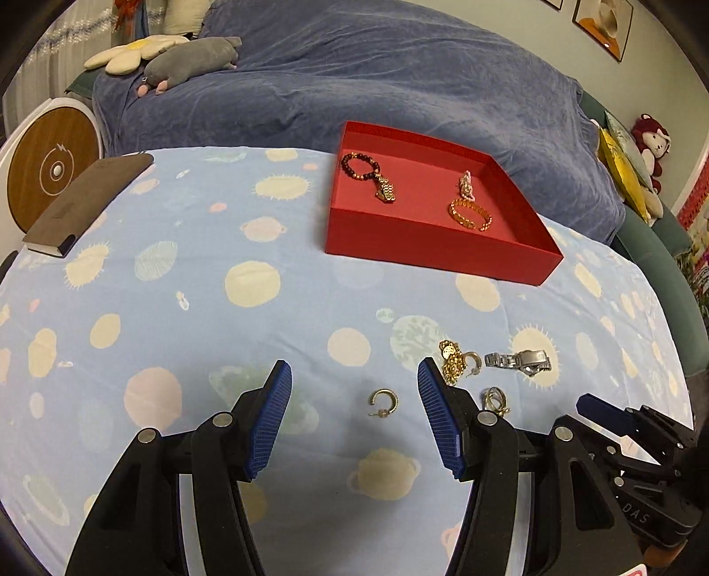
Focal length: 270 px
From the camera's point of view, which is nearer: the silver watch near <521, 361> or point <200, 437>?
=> point <200, 437>
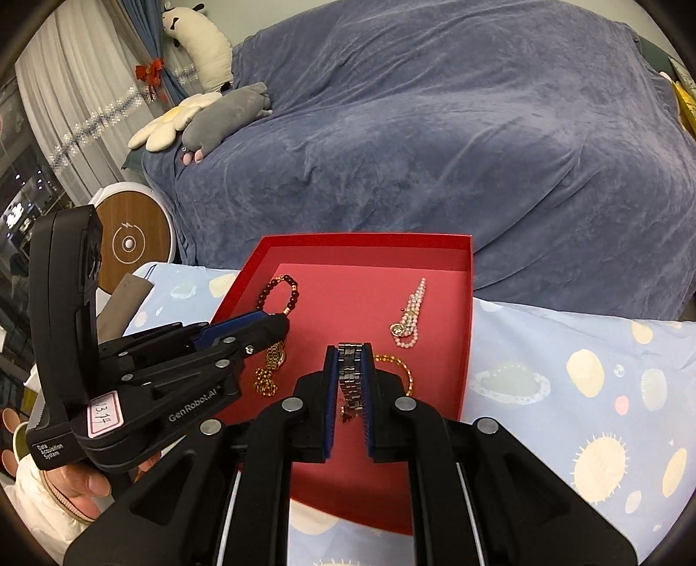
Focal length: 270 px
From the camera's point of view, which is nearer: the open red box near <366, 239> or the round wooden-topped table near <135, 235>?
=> the open red box
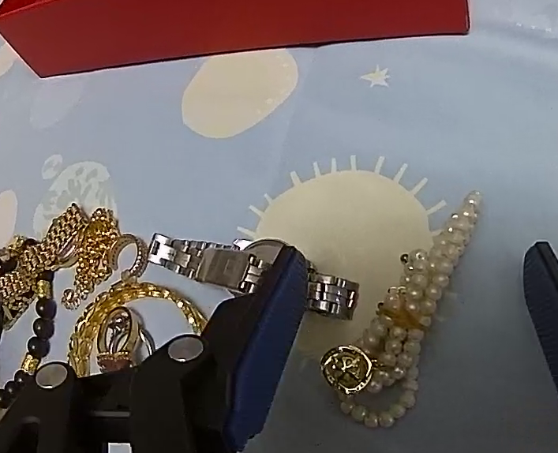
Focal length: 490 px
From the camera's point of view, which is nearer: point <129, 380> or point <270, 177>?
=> point <129, 380>
